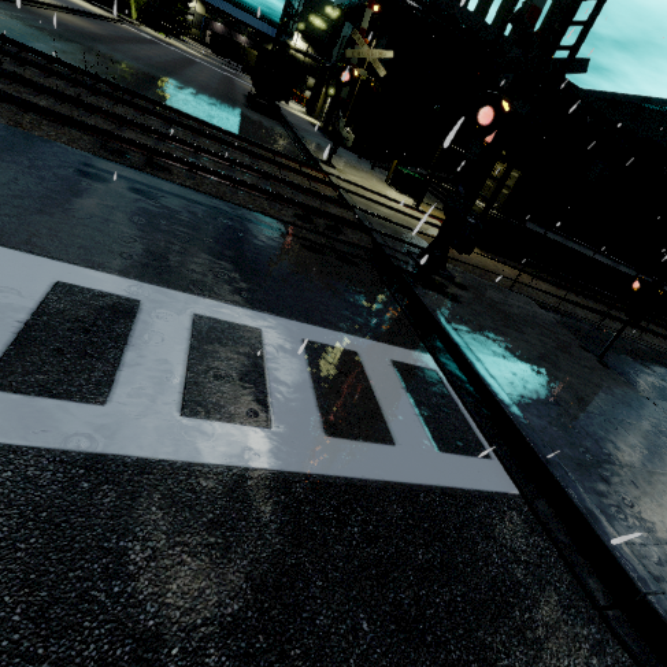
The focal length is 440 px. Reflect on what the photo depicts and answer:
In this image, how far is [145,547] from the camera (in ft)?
9.52

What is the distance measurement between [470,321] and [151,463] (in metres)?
6.89

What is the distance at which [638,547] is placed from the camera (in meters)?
4.34

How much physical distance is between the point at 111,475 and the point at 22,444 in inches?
24.6

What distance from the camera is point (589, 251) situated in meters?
19.0

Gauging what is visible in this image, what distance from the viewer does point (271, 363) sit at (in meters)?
5.24

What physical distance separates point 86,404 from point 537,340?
8798mm

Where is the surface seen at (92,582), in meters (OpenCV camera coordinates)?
(-1.38, 1.44, 2.63)

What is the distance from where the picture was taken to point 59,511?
9.58 ft

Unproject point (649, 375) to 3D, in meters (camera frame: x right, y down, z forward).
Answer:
(9.37, 1.25, 12.10)

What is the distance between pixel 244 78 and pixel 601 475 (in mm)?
68168

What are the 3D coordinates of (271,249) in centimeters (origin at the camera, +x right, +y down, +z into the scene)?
(-113, -158, 855)

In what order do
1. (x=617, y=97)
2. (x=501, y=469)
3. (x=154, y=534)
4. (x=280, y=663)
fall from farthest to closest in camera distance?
1. (x=617, y=97)
2. (x=501, y=469)
3. (x=154, y=534)
4. (x=280, y=663)

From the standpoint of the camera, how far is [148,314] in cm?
517

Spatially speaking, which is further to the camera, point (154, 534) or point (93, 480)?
point (93, 480)

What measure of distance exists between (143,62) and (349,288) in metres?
26.1

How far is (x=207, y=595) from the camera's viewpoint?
9.09 feet

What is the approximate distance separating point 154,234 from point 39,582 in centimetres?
548

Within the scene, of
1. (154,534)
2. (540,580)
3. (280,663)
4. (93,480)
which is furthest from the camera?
(540,580)

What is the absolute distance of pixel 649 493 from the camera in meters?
5.43

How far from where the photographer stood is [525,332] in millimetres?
9698

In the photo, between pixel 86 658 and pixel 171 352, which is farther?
pixel 171 352

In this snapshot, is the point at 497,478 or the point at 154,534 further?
the point at 497,478
